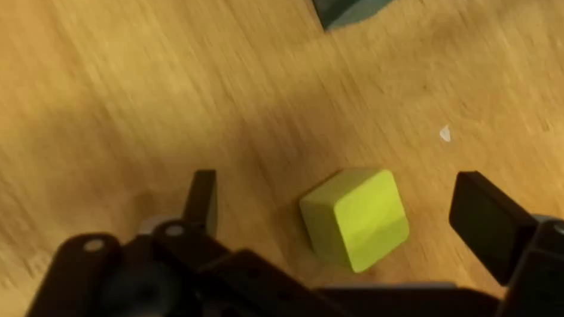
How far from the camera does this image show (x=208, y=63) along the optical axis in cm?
19.1

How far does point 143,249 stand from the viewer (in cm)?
11.2

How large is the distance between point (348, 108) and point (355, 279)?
80mm

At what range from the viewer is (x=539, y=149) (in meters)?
0.239

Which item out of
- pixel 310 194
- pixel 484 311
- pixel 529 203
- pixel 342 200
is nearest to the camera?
pixel 484 311

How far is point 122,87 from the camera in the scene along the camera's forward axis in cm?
18.0

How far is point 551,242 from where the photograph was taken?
0.373 feet

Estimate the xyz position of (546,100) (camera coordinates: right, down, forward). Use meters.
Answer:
(0.141, -0.031, 0.241)

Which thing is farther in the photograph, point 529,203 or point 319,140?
point 529,203

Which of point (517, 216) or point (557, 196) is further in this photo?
point (557, 196)

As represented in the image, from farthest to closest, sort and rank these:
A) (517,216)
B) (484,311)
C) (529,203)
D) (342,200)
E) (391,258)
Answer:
(529,203)
(391,258)
(342,200)
(517,216)
(484,311)

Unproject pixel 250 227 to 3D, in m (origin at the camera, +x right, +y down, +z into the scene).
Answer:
(-0.014, 0.030, 0.193)

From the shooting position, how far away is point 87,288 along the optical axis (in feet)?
0.292

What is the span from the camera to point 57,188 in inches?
6.71

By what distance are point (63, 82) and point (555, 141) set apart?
245 mm

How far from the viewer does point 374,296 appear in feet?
0.309

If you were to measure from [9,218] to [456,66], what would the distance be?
0.214m

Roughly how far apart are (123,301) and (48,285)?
23 millimetres

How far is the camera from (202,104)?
18.9 centimetres

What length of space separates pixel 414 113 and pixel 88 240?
6.52 inches

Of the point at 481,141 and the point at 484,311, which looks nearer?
the point at 484,311

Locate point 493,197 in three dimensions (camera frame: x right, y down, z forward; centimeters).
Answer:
(6.5, 1.2, 14.0)
